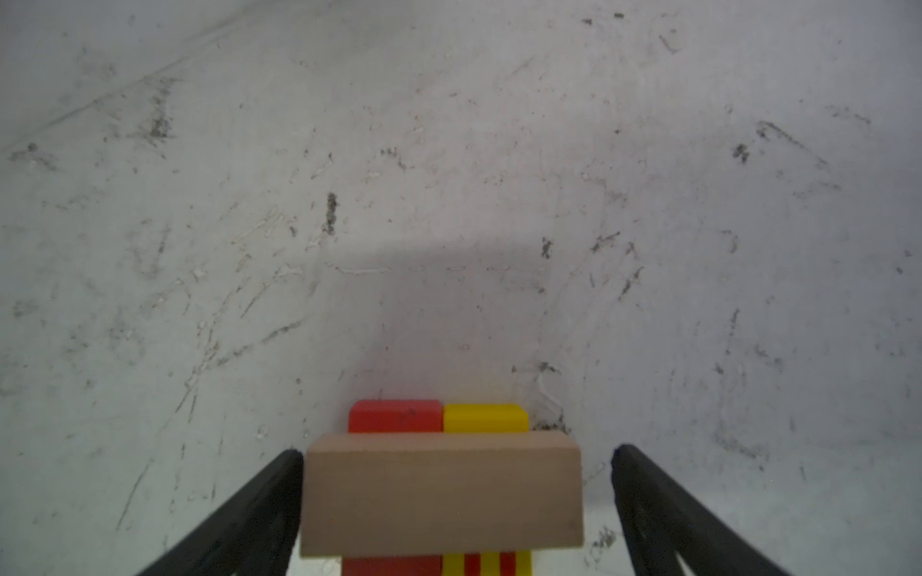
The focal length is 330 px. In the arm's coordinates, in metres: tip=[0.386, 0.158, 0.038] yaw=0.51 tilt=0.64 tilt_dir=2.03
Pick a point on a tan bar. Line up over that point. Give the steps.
Tan bar: at (441, 493)
Where the gripper would land: (452, 463)
Error right in the picture: about -0.004 m
Error up in the picture: about -0.005 m
Picture right, in the arm's axes = (cos(yaw), sin(yaw)) = (cos(0.51), sin(0.51)) = (0.873, 0.488)
Picture up, in the arm's axes = (-sin(yaw), cos(yaw)) = (-0.488, 0.873)
Move = error right * picture right + error up * picture up = -0.004 * (0.873, 0.488) + (-0.005) * (-0.488, 0.873) = (-0.001, -0.006) m
New position = tip + move = (0.386, 0.158) + (-0.001, -0.006) = (0.385, 0.152) m
Distance to move = sqrt((-0.001)^2 + (-0.006)^2) = 0.006 m
Lined up before moving (within 0.02 m)? 0.006 < 0.02, so yes
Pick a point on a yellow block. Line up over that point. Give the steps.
Yellow block: at (486, 418)
Where the gripper would land: (452, 463)
Error right in the picture: about 0.011 m
Error up in the picture: about 0.010 m
Picture right, in the arm's axes = (cos(yaw), sin(yaw)) = (cos(0.51), sin(0.51)) = (0.873, 0.488)
Picture up, in the arm's axes = (-sin(yaw), cos(yaw)) = (-0.488, 0.873)
Move = error right * picture right + error up * picture up = 0.011 * (0.873, 0.488) + 0.010 * (-0.488, 0.873) = (0.005, 0.014) m
New position = tip + move = (0.386, 0.158) + (0.005, 0.014) = (0.391, 0.172) m
Distance to move = sqrt(0.005^2 + 0.014^2) = 0.015 m
Lined up before moving (within 0.02 m)? 0.015 < 0.02, so yes
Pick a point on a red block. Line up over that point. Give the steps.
Red block: at (394, 416)
Where the gripper would land: (452, 463)
Error right in the picture: about -0.018 m
Error up in the picture: about 0.010 m
Picture right, in the arm's axes = (cos(yaw), sin(yaw)) = (cos(0.51), sin(0.51)) = (0.873, 0.488)
Picture up, in the arm's axes = (-sin(yaw), cos(yaw)) = (-0.488, 0.873)
Move = error right * picture right + error up * picture up = -0.018 * (0.873, 0.488) + 0.010 * (-0.488, 0.873) = (-0.021, 0.000) m
New position = tip + move = (0.386, 0.158) + (-0.021, 0.000) = (0.365, 0.158) m
Distance to move = sqrt((-0.021)^2 + 0.000^2) = 0.021 m
Lined up before moving (within 0.02 m)? 0.021 >= 0.02, so no
